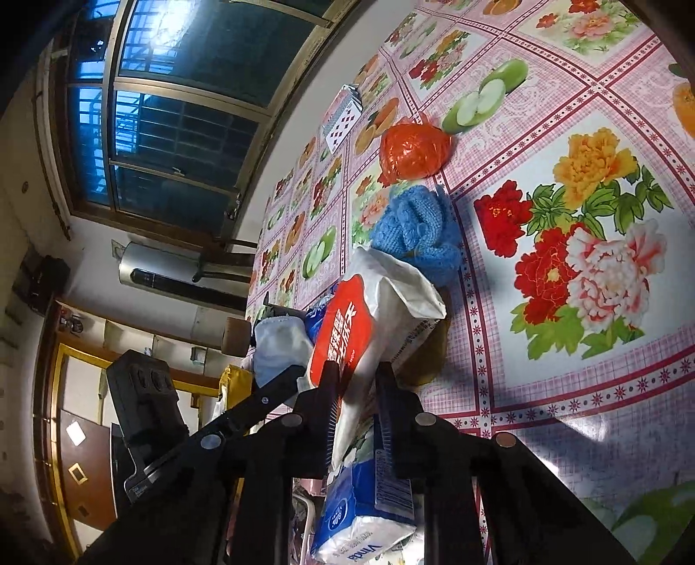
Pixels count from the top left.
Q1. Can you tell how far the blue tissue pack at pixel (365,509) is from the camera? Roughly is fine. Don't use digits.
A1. Seven centimetres.

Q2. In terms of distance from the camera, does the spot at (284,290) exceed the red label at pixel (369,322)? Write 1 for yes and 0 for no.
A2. 1

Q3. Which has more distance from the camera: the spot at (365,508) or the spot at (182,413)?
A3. The spot at (182,413).

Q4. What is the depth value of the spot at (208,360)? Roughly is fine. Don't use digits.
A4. Two hundred centimetres.

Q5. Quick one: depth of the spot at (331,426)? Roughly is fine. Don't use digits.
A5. Eight centimetres.

